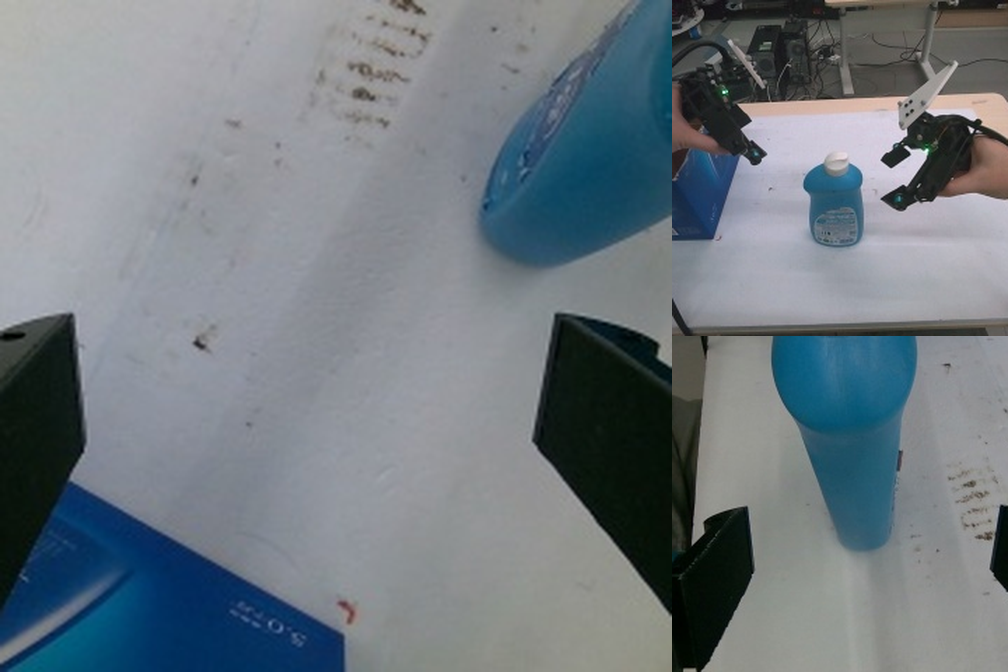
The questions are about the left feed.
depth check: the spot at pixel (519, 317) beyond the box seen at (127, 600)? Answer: Yes.
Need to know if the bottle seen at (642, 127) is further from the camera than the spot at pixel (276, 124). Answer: No.
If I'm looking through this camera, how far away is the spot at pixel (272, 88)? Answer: 0.28 m.
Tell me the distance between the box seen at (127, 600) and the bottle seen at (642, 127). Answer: 0.21 m.
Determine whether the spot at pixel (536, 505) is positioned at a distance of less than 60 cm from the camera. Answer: Yes.
